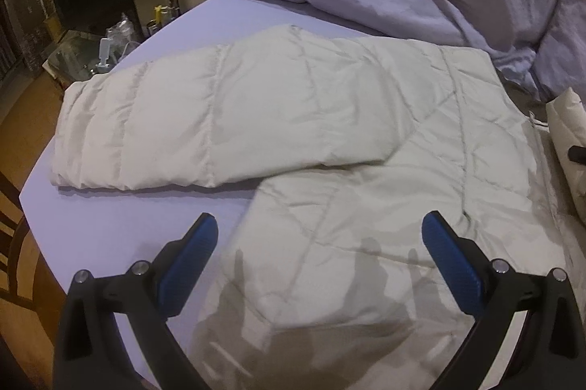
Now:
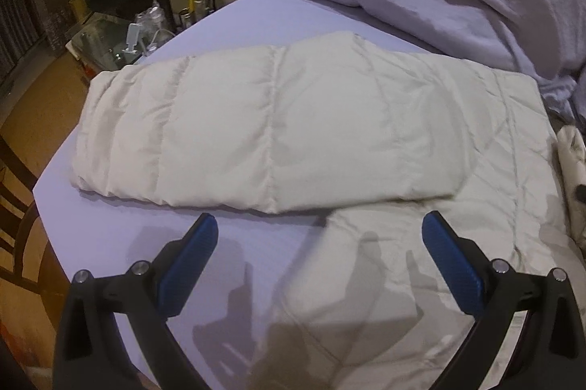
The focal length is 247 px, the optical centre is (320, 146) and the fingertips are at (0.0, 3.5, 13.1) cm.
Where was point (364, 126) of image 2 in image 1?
[289, 102]
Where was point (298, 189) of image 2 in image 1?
[231, 164]
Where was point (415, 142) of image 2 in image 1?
[339, 113]
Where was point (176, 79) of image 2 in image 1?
[136, 82]
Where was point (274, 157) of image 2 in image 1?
[213, 138]
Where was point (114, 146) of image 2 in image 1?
[85, 144]
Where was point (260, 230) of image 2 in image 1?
[204, 205]
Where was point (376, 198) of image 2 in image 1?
[298, 165]
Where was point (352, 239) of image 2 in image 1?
[277, 204]
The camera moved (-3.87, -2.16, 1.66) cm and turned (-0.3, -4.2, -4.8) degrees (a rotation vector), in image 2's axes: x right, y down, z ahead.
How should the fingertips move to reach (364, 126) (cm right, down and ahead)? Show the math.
Match in image 1: (289, 102)
Lens distortion: small
Corrected for the turn = (289, 102) rotated by (0.3, 4.2, 4.8) degrees = (311, 99)
Parallax in x = 311 - 364 = -53 px
Pixels from centre = 311 - 320 = -9 px
Depth = (focal length * move right - pixels from centre * move ahead) / parallax = (247 * (-3.87) - (-9) * 1.66) / (-53) = (-955.89 - (-14.94)) / (-53) = -940.95 / (-53) = 17.8 cm
Right of the camera = (x - centre x) * depth / focal length = (364 - 320) * 17.8 / 247 = 3.2 cm
Down from the camera = (y - centre y) * depth / focal length = (126 - 146) * 17.8 / 247 = -1.4 cm
From the fingertips = (right, down, depth) - fingertips = (3.2, -1.4, 17.8) - (0.0, 3.5, 13.1) = (3.2, -4.9, 4.7) cm
If I closed now, would that point be between the fingertips? no
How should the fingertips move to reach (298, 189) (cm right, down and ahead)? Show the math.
Match in image 1: (231, 164)
Lens distortion: too large to triangulate
Depth ~ 16.0 cm
Right of the camera = (x - centre x) * depth / focal length = (298 - 320) * 16.0 / 247 = -1.4 cm
Down from the camera = (y - centre y) * depth / focal length = (189 - 146) * 16.0 / 247 = 2.8 cm
From the fingertips = (right, down, depth) - fingertips = (-1.4, 2.8, 16.0) - (0.0, 3.5, 13.1) = (-1.4, -0.7, 2.9) cm
If I closed now, would that point be between the fingertips? no
